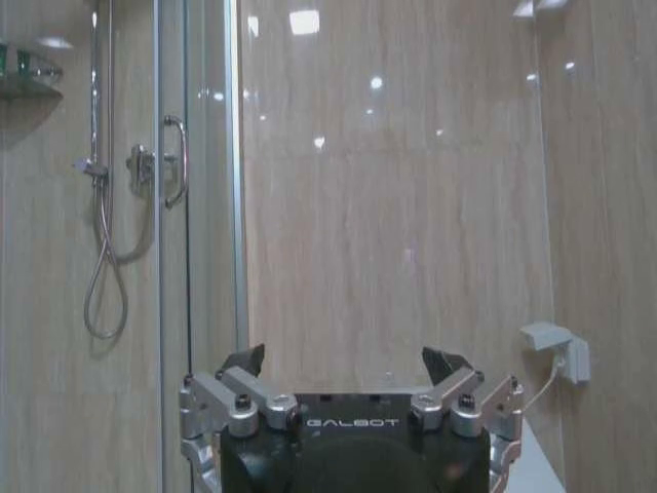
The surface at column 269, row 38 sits 123cm from the camera.
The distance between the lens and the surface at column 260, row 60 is 122cm.
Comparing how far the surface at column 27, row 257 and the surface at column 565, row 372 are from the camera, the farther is the surface at column 27, row 257.
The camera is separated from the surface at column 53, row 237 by 115cm.
